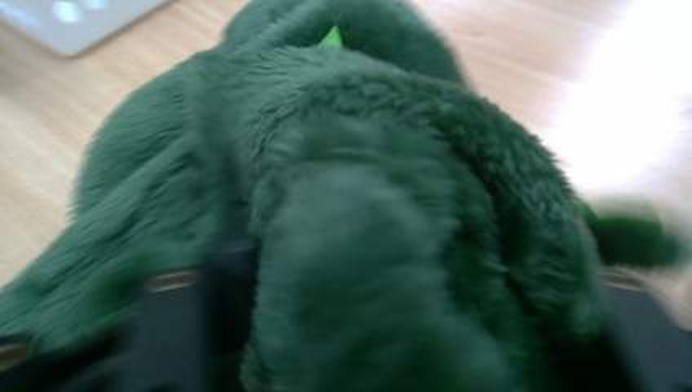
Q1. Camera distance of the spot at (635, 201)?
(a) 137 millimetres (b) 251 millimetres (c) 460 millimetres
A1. a

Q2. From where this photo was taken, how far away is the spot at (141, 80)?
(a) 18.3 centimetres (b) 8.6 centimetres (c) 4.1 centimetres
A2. a

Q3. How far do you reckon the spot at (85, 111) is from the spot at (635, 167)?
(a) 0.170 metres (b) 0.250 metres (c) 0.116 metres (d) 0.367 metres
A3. b

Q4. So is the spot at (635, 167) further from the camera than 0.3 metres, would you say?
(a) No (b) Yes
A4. a

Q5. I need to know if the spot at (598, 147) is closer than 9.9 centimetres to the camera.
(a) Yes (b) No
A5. b

